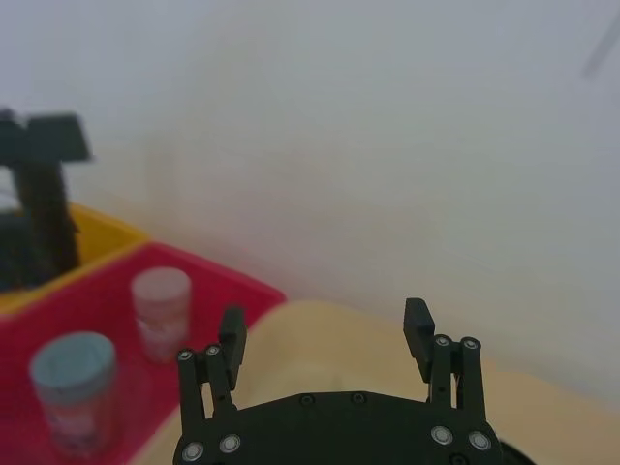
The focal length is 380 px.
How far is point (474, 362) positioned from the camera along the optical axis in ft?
0.466

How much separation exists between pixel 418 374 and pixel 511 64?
262 millimetres

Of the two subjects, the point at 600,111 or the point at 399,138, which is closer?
the point at 600,111

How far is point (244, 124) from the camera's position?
40.1cm

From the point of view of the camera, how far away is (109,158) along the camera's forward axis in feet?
1.589

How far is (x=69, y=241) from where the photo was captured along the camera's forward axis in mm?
397

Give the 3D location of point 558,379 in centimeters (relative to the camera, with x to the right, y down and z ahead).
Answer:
(23.2, 13.8, 35.4)

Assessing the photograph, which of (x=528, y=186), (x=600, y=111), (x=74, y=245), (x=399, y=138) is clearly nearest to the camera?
(x=600, y=111)

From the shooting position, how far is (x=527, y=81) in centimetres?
26.7

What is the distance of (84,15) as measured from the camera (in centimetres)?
41.5

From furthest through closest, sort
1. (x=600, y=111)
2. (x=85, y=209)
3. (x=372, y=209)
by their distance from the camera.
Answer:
(x=85, y=209) > (x=372, y=209) > (x=600, y=111)

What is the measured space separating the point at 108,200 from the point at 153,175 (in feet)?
0.320

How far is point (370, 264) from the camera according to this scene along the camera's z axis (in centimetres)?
39.6

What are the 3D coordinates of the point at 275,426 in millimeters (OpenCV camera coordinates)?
(-10, 54, 105)

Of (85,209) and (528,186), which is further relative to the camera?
(85,209)

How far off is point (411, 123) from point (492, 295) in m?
0.172

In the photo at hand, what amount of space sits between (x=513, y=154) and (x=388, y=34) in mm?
135

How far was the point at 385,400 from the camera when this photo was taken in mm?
111

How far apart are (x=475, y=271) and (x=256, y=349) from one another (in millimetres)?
207

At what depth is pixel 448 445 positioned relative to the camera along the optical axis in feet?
0.320

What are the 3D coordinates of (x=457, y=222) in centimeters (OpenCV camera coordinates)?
(12.8, -0.9, 33.3)

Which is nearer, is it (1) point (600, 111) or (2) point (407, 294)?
(1) point (600, 111)

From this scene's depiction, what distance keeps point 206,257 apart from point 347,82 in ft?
0.897
